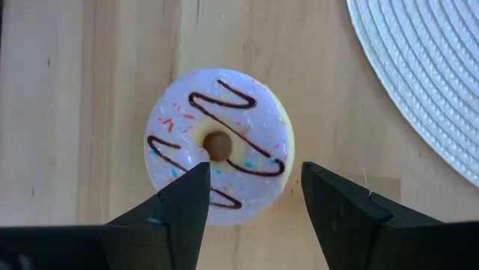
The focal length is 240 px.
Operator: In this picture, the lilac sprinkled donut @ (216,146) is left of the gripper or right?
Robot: Left.
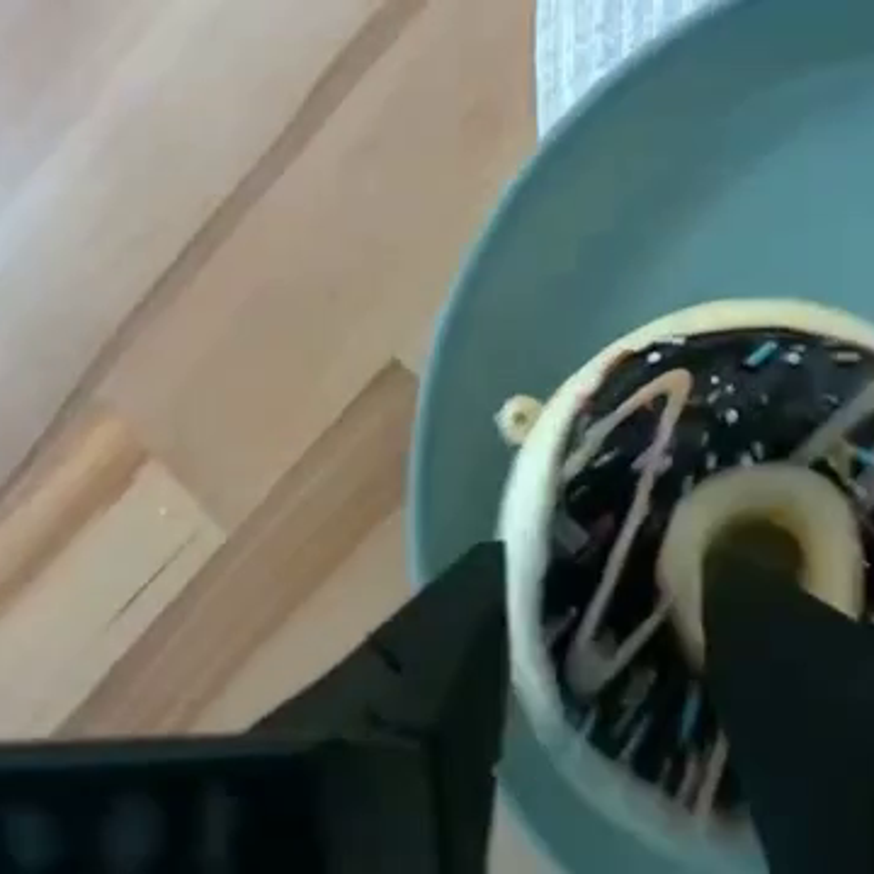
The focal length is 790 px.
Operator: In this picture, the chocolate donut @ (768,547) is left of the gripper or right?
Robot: Right.
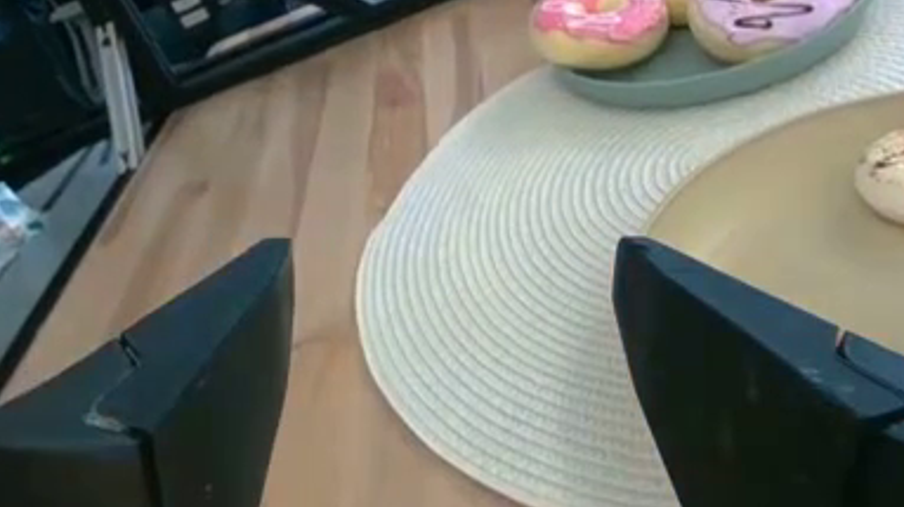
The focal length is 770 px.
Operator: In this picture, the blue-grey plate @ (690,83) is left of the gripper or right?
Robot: Right.
